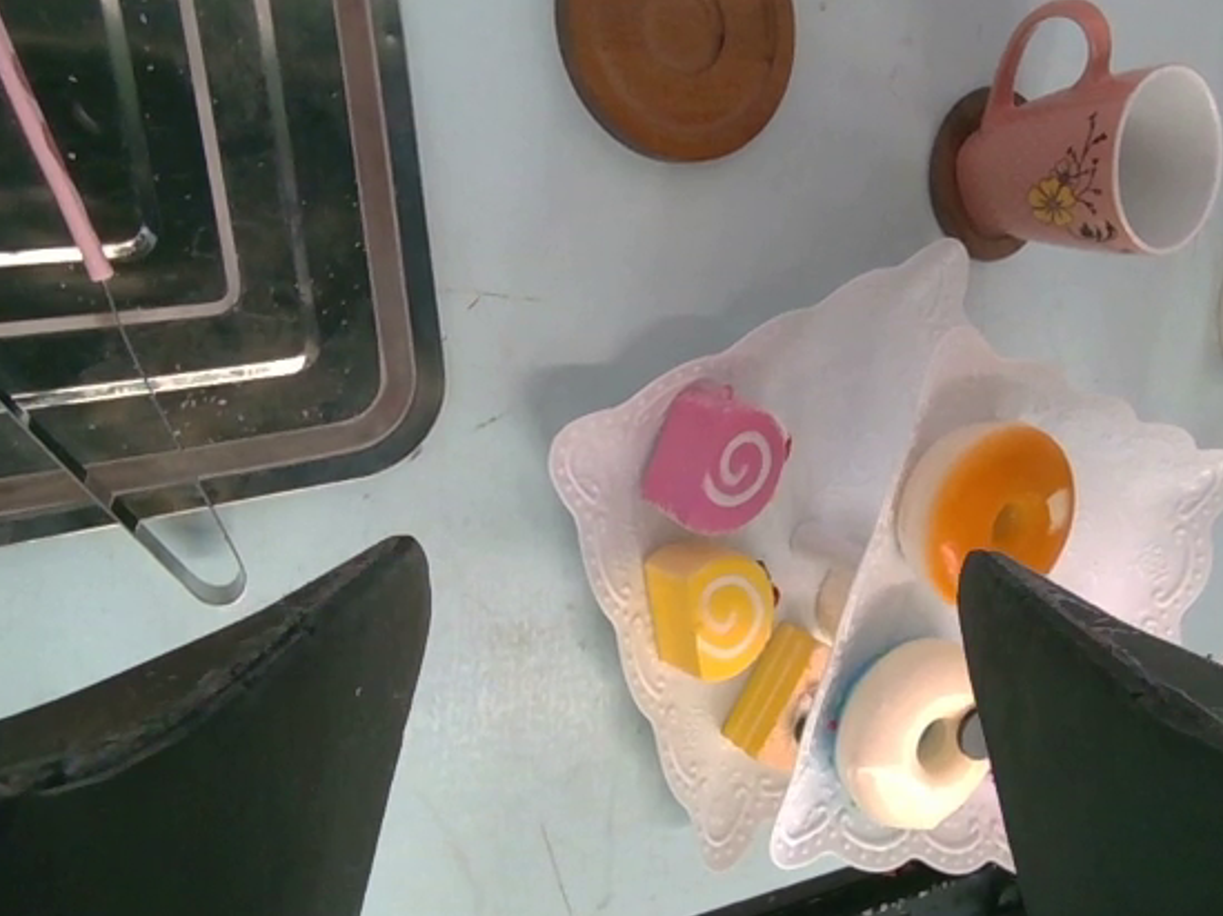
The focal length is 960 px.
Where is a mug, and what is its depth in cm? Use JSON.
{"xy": [1090, 165], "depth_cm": 41.1}
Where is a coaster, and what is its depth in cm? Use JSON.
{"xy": [677, 25], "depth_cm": 39.4}
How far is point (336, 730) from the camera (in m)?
0.114
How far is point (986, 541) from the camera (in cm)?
32.7
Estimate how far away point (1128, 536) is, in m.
0.407
